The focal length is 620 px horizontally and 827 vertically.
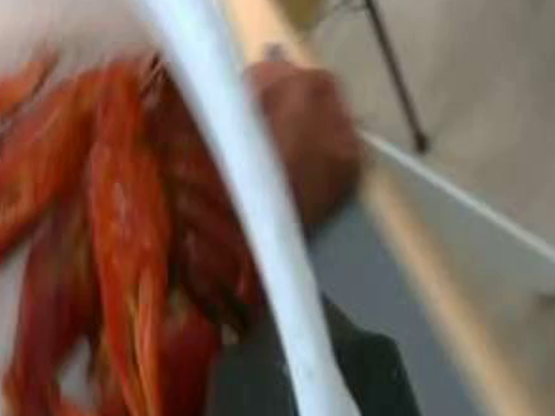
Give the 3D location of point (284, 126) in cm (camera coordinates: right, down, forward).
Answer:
(0.4, -4.3, 45.1)

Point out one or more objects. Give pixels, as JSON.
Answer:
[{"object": "shrimp", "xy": [104, 237]}]

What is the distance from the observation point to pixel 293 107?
0.46 m

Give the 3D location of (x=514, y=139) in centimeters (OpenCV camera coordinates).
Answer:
(45.2, -9.6, 122.4)

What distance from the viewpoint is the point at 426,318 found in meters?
0.32

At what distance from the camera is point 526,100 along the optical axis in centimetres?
123.3

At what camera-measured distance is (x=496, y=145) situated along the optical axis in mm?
1246

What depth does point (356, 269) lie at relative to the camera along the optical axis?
37.3 centimetres

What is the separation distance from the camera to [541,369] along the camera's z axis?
3.382 feet

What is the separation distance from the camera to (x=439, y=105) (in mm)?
1410

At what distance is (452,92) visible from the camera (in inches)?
55.12
